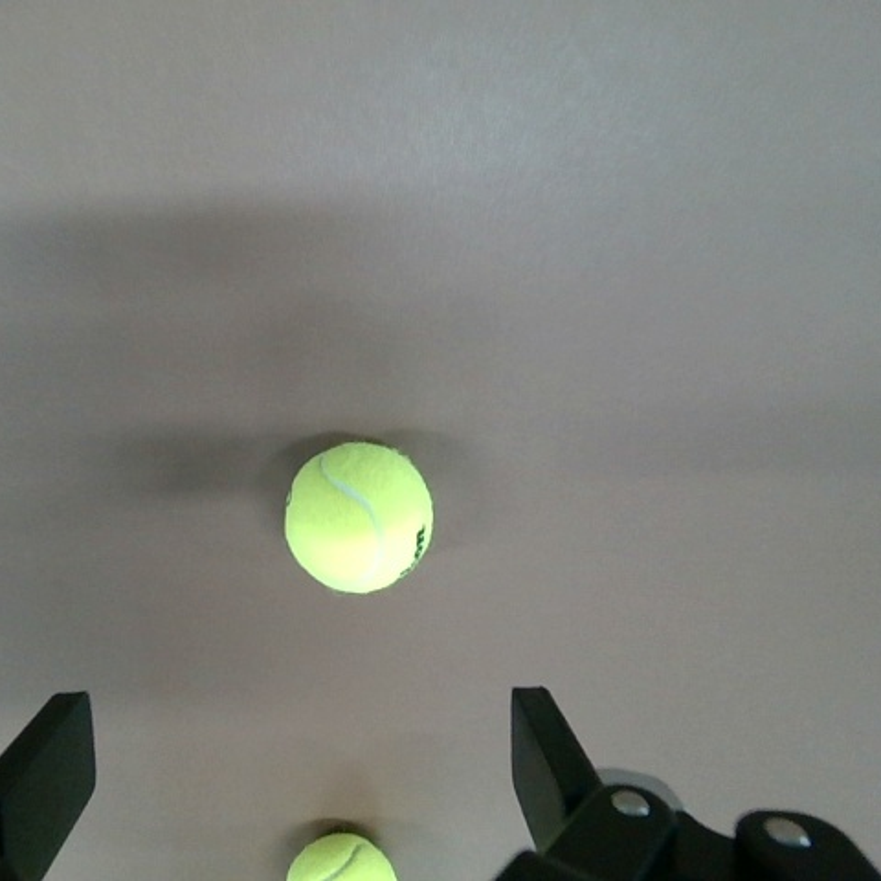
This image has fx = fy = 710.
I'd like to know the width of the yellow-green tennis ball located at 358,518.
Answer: 0.063 m
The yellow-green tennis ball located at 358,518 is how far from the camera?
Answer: 0.298 m
